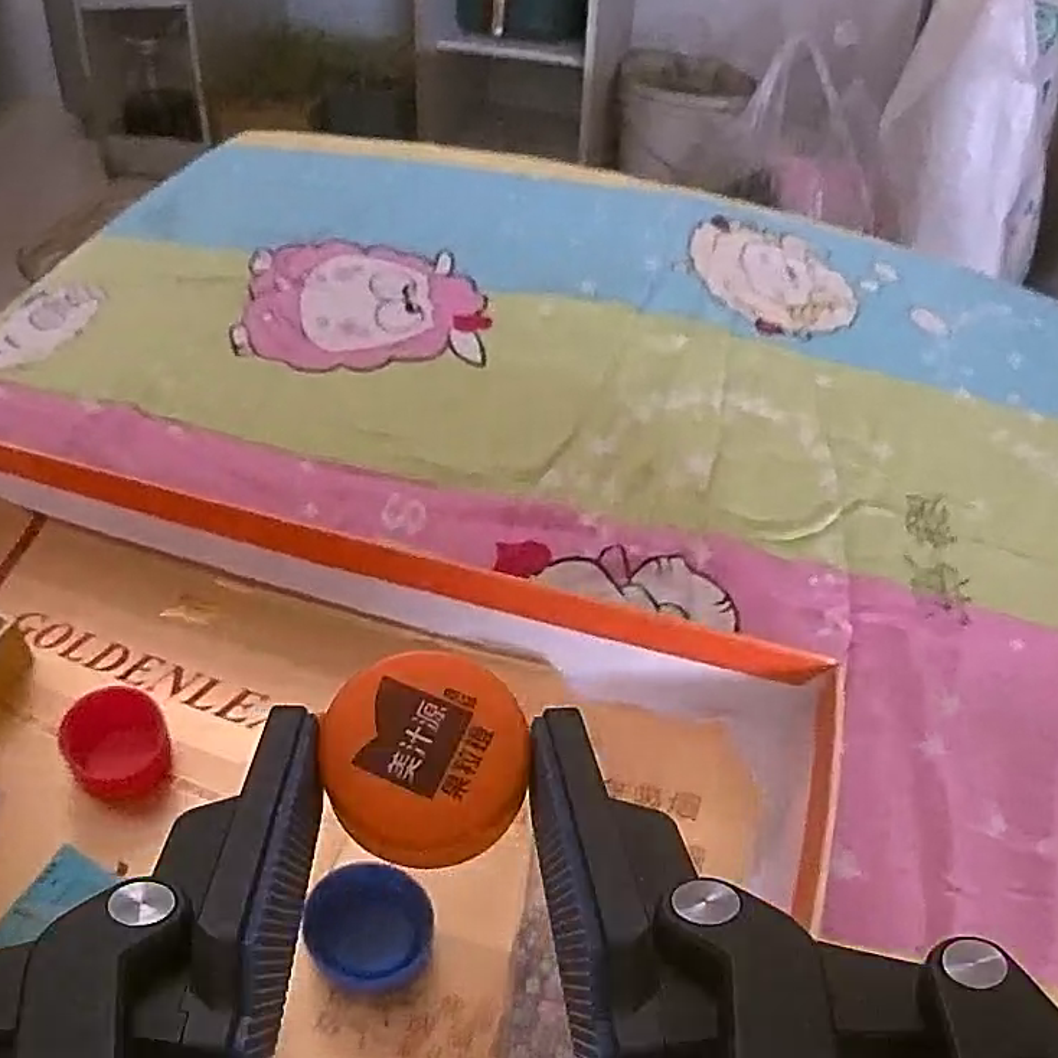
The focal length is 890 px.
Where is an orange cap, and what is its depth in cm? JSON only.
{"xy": [420, 741], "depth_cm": 11.7}
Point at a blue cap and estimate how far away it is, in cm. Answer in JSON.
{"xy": [363, 917], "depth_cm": 19.1}
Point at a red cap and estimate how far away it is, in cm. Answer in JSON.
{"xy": [116, 748], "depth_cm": 22.9}
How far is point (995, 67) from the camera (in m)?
0.937
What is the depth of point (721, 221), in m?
0.447
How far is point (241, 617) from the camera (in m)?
0.268
